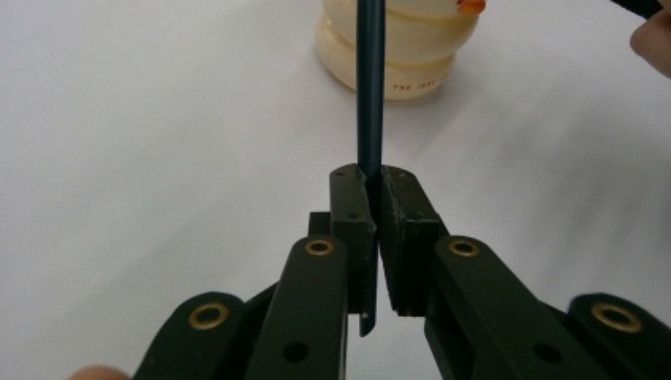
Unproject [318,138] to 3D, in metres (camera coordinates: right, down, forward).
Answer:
(-0.011, -0.033, 0.221)

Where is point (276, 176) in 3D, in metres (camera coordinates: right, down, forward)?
(-0.035, -0.008, 0.203)

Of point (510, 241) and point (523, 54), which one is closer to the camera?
point (510, 241)

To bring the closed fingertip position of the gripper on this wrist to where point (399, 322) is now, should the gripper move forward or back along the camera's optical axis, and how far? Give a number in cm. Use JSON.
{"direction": "forward", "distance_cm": 6.1}

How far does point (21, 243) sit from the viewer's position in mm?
164

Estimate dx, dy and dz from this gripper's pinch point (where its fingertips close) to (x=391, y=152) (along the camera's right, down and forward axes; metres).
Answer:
(0.027, -0.032, 0.111)

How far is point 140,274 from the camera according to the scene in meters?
0.166

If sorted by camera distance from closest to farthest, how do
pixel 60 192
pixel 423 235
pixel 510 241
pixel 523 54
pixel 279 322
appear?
pixel 279 322, pixel 423 235, pixel 60 192, pixel 510 241, pixel 523 54

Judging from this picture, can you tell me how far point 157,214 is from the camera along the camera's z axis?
0.596 feet

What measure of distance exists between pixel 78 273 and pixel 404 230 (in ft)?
0.542

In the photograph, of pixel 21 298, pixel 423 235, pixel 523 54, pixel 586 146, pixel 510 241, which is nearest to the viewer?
pixel 423 235

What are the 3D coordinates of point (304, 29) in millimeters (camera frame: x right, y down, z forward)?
(-24, -126, 269)

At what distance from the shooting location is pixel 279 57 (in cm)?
25.0

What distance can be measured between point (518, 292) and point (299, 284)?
0.038 metres

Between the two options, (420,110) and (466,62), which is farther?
(466,62)

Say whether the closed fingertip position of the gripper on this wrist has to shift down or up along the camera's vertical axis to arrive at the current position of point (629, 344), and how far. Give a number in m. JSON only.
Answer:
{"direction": "down", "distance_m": 0.017}

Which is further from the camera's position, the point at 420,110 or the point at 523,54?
the point at 523,54

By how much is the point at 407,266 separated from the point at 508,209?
6.60 inches

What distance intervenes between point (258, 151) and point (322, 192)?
47mm

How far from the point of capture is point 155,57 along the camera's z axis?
0.763 ft

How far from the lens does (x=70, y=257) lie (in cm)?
16.5

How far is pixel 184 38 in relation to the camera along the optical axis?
24.5 cm

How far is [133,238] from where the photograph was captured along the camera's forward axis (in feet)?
0.570

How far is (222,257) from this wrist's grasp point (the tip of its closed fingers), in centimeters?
9.6

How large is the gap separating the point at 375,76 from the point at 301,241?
0.044m

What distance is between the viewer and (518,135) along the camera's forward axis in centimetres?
25.0

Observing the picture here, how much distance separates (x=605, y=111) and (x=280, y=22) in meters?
0.270
